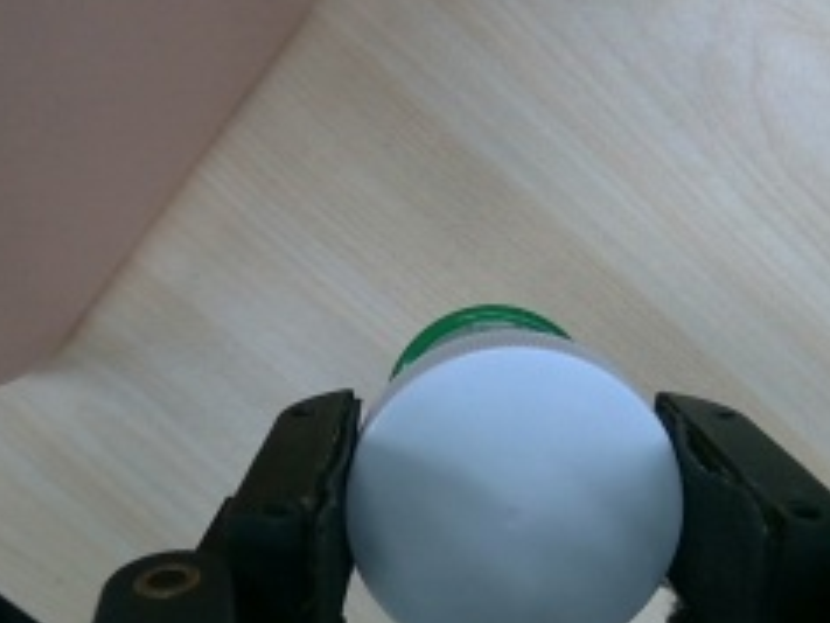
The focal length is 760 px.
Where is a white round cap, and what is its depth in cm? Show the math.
Position in the image: (513, 498)
Opposite edges: (393, 384), (628, 619)
Size in pixels = sqrt((628 - 393)^2 + (619 - 384)^2) = 332 px
Actual size ≈ 3.9 cm
Depth = focal length * actual size / size in pixels = 760 * 3.9 / 332 = 8.9 cm
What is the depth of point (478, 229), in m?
0.203
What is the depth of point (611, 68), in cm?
19.4
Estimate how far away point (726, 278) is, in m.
0.205
